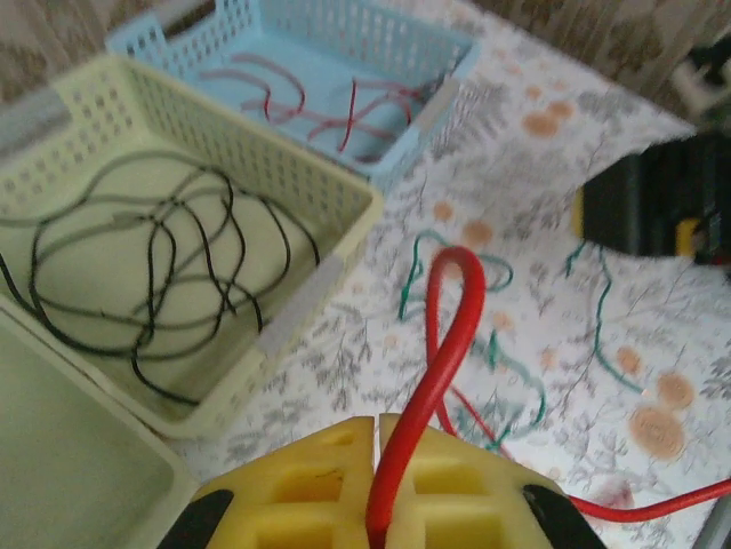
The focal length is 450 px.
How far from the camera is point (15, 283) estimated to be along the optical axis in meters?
0.36

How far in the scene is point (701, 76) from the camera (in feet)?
0.79

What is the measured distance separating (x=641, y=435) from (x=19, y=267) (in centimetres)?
51.1

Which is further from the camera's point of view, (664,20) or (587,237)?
(664,20)

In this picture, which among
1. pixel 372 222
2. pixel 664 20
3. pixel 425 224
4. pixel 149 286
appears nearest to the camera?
pixel 372 222

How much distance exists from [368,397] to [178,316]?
16.4 centimetres

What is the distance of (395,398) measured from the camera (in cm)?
33.3

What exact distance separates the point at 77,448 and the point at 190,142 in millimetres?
275

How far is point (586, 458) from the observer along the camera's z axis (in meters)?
0.32

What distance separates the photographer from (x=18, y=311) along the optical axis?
10.42 inches

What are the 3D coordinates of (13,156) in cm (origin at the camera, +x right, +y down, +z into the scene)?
(-29.0, -9.7, 35.8)

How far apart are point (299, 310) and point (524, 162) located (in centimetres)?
31.3

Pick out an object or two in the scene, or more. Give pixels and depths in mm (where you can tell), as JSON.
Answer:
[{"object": "red cable", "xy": [452, 332]}, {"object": "black cable", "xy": [170, 263]}, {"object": "cream basket", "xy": [331, 270], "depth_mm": 290}]

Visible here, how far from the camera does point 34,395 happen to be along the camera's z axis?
31.6 cm

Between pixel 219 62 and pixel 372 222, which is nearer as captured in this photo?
pixel 372 222

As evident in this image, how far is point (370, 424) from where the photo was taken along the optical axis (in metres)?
0.09

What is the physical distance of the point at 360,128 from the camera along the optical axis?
0.47 metres

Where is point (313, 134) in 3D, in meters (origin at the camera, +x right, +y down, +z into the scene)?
(-0.059, -0.147, 0.466)
